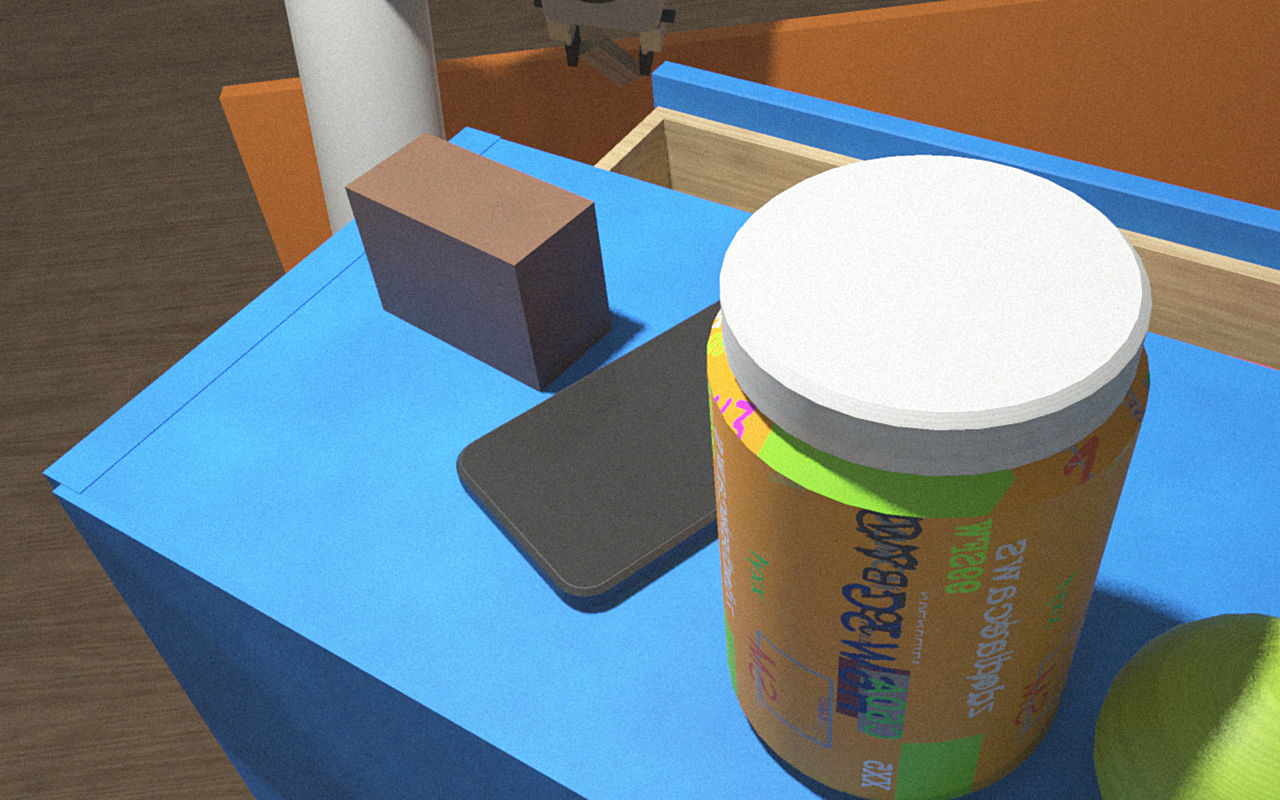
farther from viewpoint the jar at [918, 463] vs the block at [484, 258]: The block
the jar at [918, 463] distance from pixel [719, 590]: 13.6 cm
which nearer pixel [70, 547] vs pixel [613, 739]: Pixel [613, 739]
